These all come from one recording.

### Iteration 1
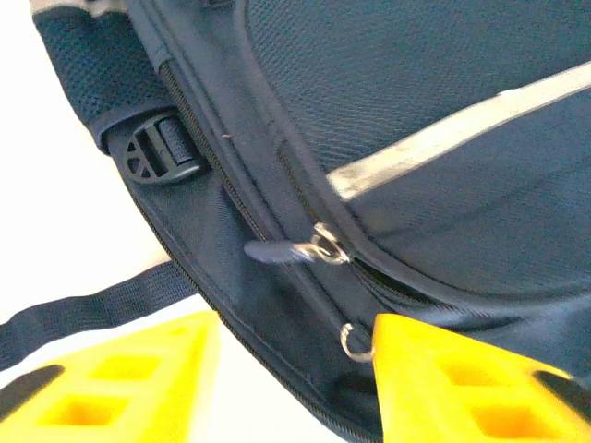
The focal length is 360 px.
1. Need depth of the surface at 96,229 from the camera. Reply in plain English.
Its depth is about 8 inches.
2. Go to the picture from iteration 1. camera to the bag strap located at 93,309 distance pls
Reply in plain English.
I'd say 8 inches.

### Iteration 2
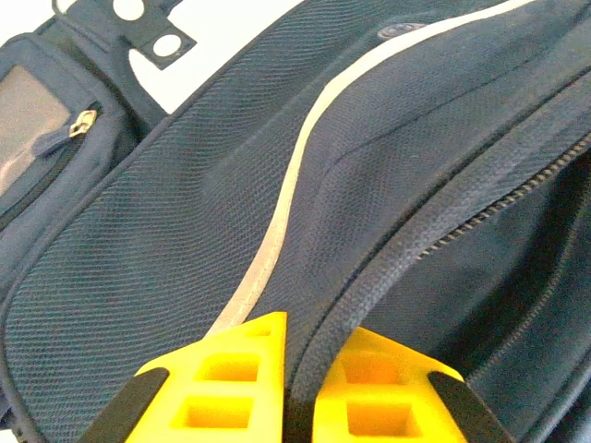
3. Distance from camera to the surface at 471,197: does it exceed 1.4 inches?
yes
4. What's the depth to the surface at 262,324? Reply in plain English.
Around 3 inches.
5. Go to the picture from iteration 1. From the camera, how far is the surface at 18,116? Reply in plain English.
It's 8 inches away.
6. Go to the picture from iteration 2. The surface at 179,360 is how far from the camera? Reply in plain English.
It's about 3 inches away.
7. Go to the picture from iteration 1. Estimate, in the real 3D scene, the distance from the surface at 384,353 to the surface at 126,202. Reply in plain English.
That's roughly 7 inches.
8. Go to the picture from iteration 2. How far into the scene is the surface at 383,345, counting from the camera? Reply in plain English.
Close to 3 inches.
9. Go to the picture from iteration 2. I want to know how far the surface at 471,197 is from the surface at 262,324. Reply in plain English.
About 2 inches apart.
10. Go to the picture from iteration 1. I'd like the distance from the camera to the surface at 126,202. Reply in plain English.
I'd say 8 inches.
